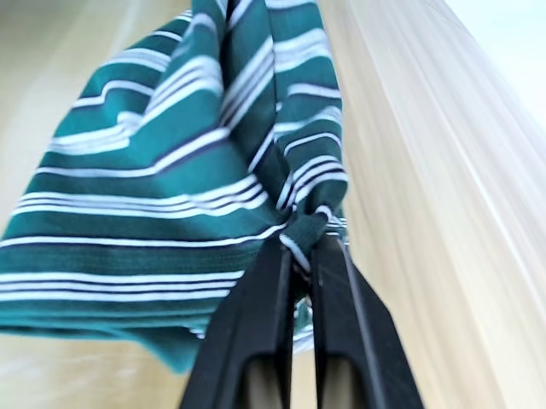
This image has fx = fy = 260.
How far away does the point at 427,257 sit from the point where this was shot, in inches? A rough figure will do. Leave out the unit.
10
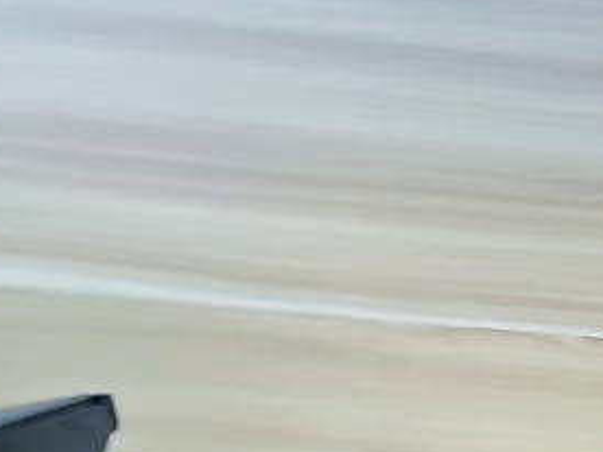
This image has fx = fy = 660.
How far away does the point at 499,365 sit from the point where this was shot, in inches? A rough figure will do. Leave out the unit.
9
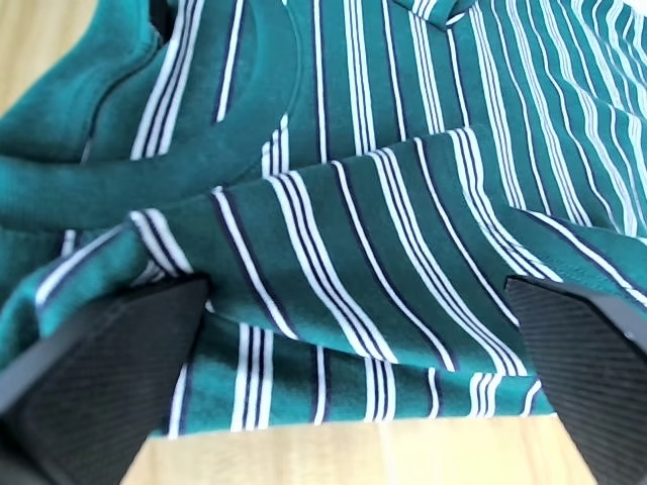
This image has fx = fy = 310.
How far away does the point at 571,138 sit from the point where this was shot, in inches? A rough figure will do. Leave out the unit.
8
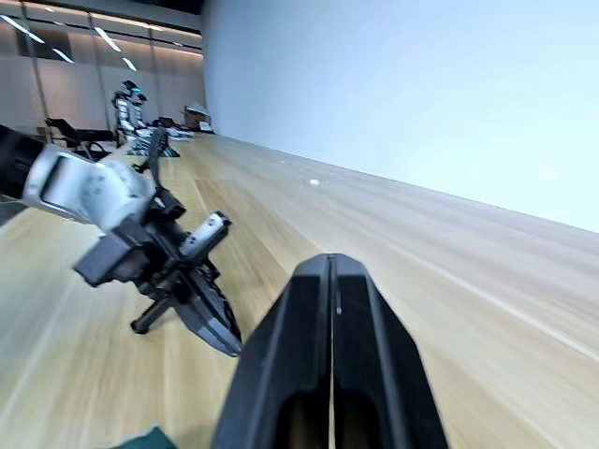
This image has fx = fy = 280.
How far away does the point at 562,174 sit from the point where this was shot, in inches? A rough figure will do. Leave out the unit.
20
